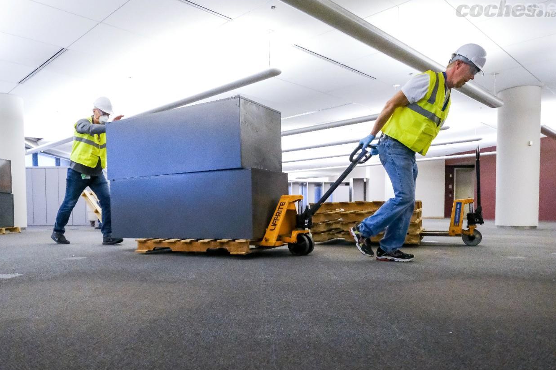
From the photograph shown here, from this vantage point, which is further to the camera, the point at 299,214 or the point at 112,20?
the point at 112,20

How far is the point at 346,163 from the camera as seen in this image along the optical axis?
2365 centimetres

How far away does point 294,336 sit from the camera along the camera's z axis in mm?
1397

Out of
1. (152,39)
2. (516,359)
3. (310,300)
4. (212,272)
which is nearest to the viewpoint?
(516,359)

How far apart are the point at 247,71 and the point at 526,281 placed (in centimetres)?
699

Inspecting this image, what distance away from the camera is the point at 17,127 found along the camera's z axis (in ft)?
32.1

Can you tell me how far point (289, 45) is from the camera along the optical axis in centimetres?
686

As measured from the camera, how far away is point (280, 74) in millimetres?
7613

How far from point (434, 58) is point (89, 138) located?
672 cm

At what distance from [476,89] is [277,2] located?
5.07m

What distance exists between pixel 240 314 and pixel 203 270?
1.32m

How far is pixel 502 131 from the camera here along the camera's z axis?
9.49 m

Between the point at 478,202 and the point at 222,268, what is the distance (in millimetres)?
3596

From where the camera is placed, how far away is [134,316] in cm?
167

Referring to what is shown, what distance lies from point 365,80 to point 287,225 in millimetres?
5913

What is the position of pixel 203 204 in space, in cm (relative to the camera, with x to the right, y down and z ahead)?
(-82, 22, 394)

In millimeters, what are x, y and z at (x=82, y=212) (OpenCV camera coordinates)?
(-6808, 963, 12588)

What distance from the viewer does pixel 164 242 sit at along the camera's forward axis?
4159 mm

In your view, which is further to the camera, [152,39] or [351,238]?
[152,39]

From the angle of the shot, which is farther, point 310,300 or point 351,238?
point 351,238

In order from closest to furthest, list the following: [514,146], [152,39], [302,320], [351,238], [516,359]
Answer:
[516,359], [302,320], [351,238], [152,39], [514,146]

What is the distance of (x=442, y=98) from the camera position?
123 inches

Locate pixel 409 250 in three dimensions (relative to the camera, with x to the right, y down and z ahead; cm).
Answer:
(163, 81, 444)
